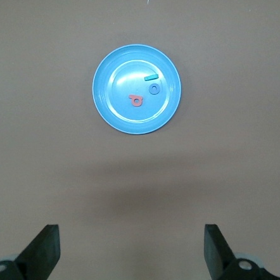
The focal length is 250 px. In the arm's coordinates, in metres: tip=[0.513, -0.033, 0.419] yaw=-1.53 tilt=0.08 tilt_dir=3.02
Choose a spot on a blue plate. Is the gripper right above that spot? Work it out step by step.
Blue plate: at (115, 112)
Spot straight below the gripper: (146, 132)
Gap right in the image: about -0.069 m
Gap up in the image: about 0.049 m
Image right, in the arm's axes = (cos(yaw), sin(yaw)) = (cos(-1.53), sin(-1.53)) = (0.041, -0.999)
Image up, in the arm's axes = (-sin(yaw), cos(yaw)) = (0.999, 0.041)
Move = gap right * image right + gap up * image up = -0.069 * (0.041, -0.999) + 0.049 * (0.999, 0.041) = (0.046, 0.071) m
Target = tip + move = (0.513, -0.033) + (0.046, 0.071) = (0.559, 0.038) m
Length of the move = sqrt(0.046^2 + 0.071^2) = 0.085 m
Lined up (within 0.02 m)? 0.085 >= 0.02, so no
